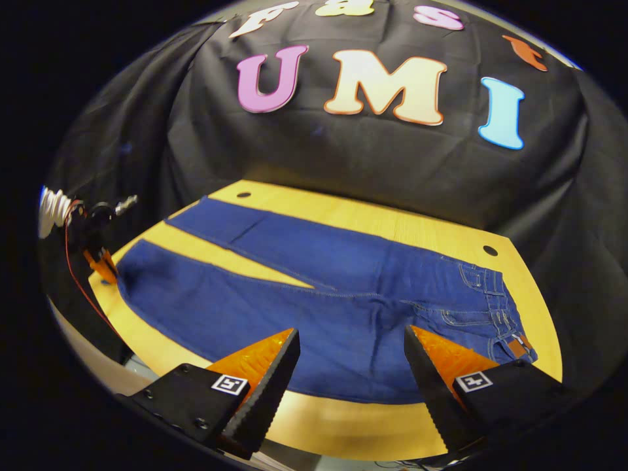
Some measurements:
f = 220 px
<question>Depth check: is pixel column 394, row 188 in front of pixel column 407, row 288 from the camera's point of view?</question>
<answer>No.</answer>
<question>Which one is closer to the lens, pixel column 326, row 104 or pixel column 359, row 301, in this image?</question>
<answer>Pixel column 359, row 301.</answer>
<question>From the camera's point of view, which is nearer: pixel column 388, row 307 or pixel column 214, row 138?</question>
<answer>Pixel column 388, row 307.</answer>
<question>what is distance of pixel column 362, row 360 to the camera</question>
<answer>Approximately 220 mm.</answer>
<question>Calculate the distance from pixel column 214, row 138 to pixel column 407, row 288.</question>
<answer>Approximately 921 mm.</answer>
